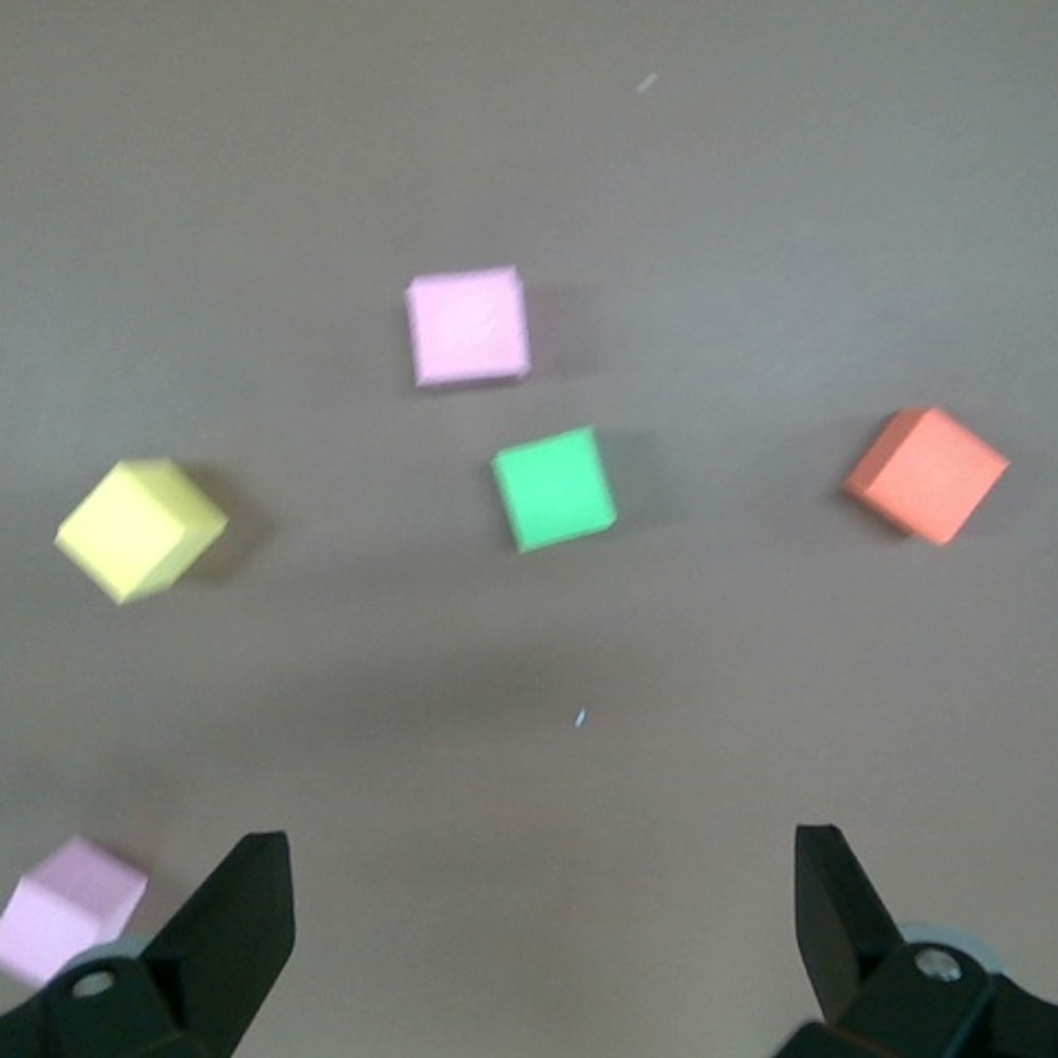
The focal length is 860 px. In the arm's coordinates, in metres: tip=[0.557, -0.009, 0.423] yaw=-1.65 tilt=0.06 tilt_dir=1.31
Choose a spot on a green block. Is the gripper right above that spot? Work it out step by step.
Green block: at (554, 488)
Where the gripper would land: (617, 554)
Offset right in the picture: about -0.037 m
Offset up in the picture: about 0.048 m
Picture right, in the arm's axes = (cos(yaw), sin(yaw)) = (cos(-1.65), sin(-1.65)) = (-0.079, -0.997)
Picture up, in the arm's axes = (-sin(yaw), cos(yaw)) = (0.997, -0.079)
Move = offset right * picture right + offset up * picture up = -0.037 * (-0.079, -0.997) + 0.048 * (0.997, -0.079) = (0.051, 0.033) m
Goal = tip + move = (0.557, -0.009) + (0.051, 0.033) = (0.608, 0.024) m
Length of the move = sqrt(0.051^2 + 0.033^2) = 0.061 m
Lined up (within 0.02 m)? 0.061 >= 0.02, so no
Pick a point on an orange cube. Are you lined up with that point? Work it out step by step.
Orange cube: at (926, 472)
Where the gripper would land: (617, 554)
Offset right in the picture: about 0.190 m
Offset up in the picture: about 0.056 m
Picture right, in the arm's axes = (cos(yaw), sin(yaw)) = (cos(-1.65), sin(-1.65)) = (-0.079, -0.997)
Picture up, in the arm's axes = (-sin(yaw), cos(yaw)) = (0.997, -0.079)
Move = offset right * picture right + offset up * picture up = 0.190 * (-0.079, -0.997) + 0.056 * (0.997, -0.079) = (0.041, -0.194) m
Goal = tip + move = (0.557, -0.009) + (0.041, -0.194) = (0.598, -0.203) m
Length of the move = sqrt(0.041^2 + (-0.194)^2) = 0.198 m
Lined up (within 0.02 m)? 0.198 >= 0.02, so no
